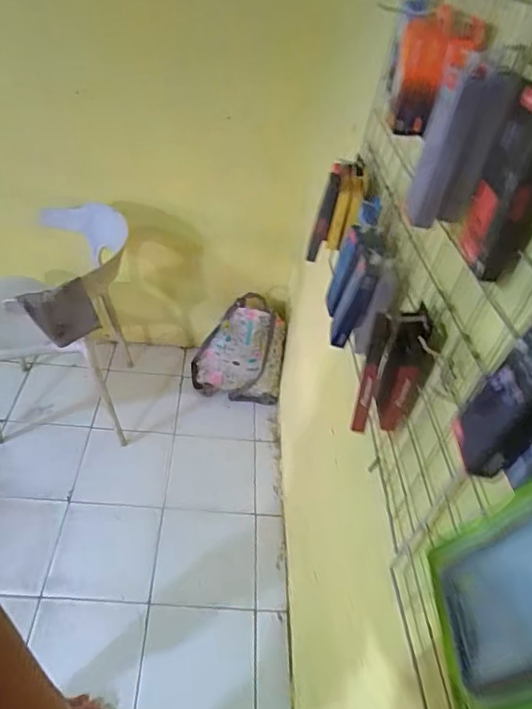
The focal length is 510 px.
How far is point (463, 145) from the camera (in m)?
0.522
